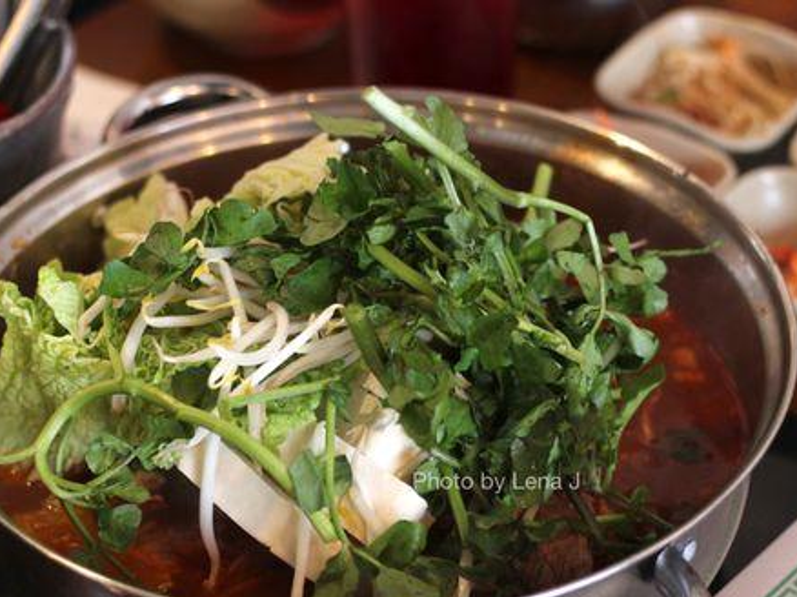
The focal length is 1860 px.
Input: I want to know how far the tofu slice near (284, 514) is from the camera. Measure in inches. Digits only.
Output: 21.5
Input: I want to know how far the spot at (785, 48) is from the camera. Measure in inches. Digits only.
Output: 33.5
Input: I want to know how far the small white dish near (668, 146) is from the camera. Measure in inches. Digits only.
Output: 30.6
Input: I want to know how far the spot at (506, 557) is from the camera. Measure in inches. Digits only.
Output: 21.1
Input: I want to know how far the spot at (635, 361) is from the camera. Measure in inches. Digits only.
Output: 22.4
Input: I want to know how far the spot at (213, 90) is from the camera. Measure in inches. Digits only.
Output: 28.6
